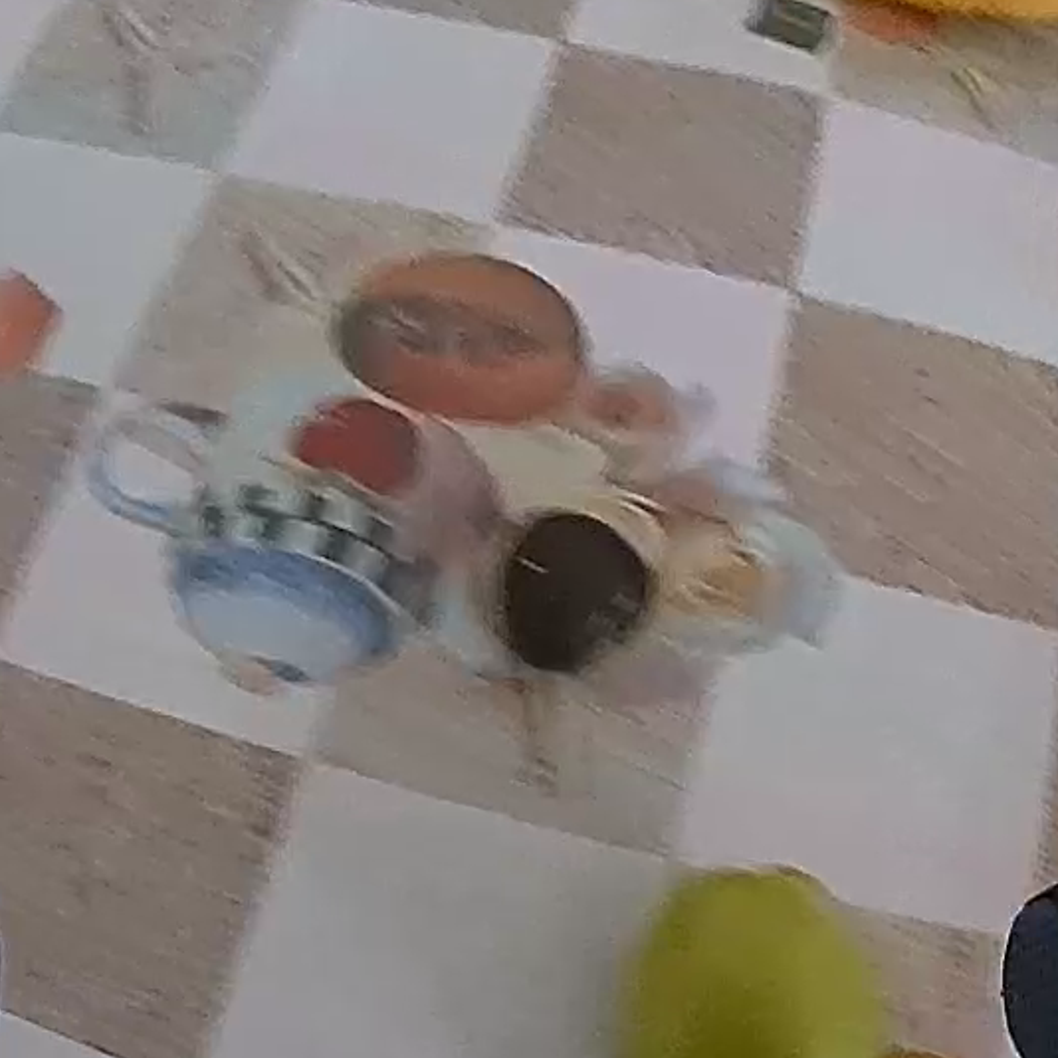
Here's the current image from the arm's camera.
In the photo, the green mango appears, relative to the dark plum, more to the right.
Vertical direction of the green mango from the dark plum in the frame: down
